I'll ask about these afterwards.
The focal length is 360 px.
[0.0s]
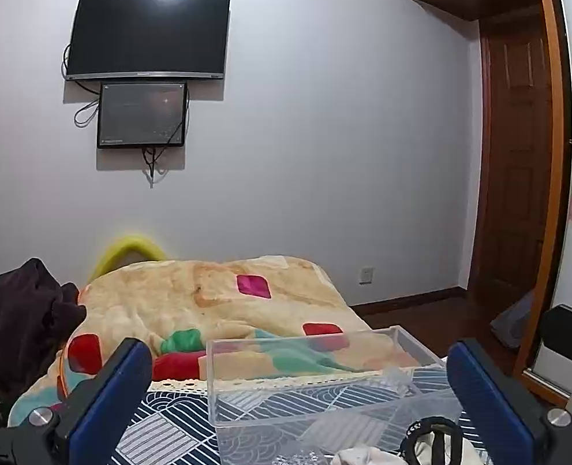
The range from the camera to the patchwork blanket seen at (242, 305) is 0.79 metres.
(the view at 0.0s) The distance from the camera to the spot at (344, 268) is 1.99 metres.
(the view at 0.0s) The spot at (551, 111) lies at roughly 1.55 metres from the camera.
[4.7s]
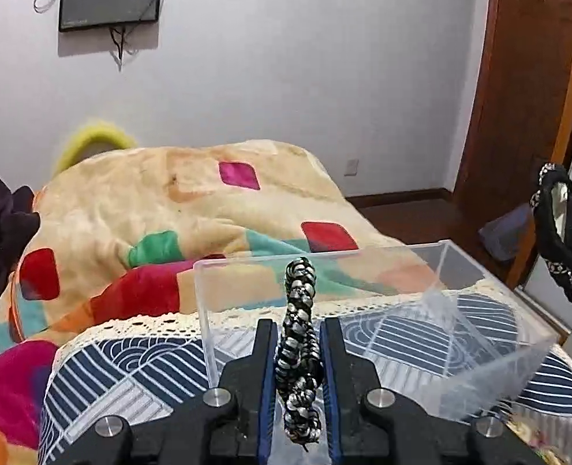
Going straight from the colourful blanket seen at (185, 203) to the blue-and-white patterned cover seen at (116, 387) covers 0.46 metres.
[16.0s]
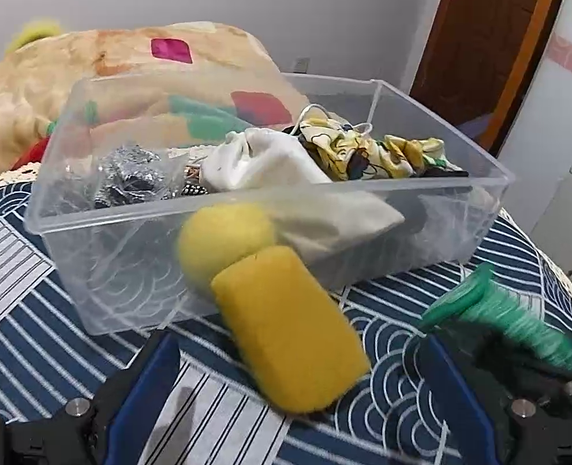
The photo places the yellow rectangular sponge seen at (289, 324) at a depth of 0.12 metres.
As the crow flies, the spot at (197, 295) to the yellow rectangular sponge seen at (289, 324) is 0.05 metres.
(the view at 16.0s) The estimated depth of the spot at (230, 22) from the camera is 1.39 metres.
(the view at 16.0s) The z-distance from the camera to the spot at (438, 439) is 0.14 metres.
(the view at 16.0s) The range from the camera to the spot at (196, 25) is 0.72 metres.
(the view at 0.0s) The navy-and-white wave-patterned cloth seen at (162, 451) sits 0.29 metres from the camera.
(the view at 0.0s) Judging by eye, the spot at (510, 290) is 1.92 metres from the camera.
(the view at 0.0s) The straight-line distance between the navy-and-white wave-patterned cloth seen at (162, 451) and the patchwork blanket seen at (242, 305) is 0.51 metres.
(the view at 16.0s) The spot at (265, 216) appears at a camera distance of 0.13 metres.
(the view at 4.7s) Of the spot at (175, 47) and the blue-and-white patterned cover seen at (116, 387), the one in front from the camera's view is the blue-and-white patterned cover seen at (116, 387).
